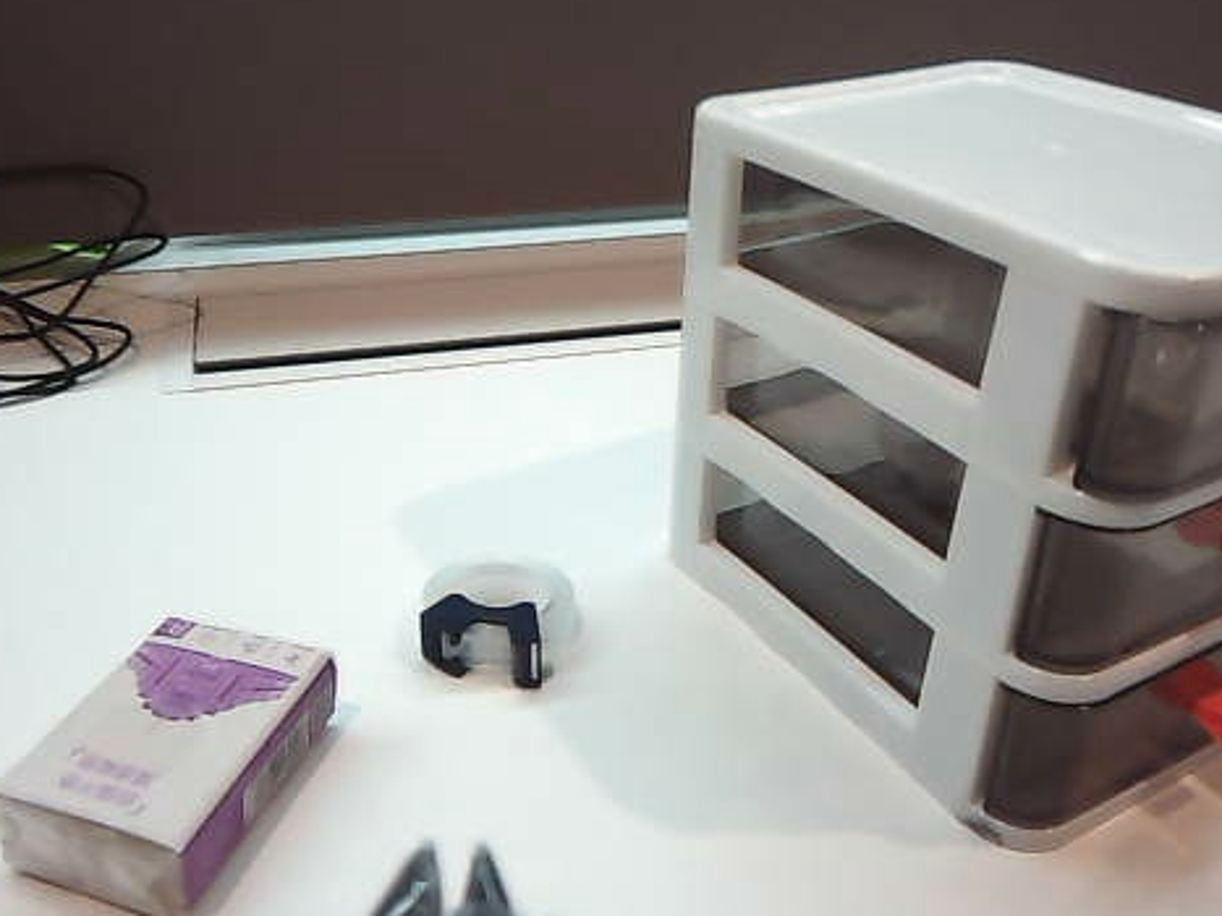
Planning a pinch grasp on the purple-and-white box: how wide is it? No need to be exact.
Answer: 5 cm
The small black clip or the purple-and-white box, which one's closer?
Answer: the purple-and-white box
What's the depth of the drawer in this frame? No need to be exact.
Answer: 27 cm
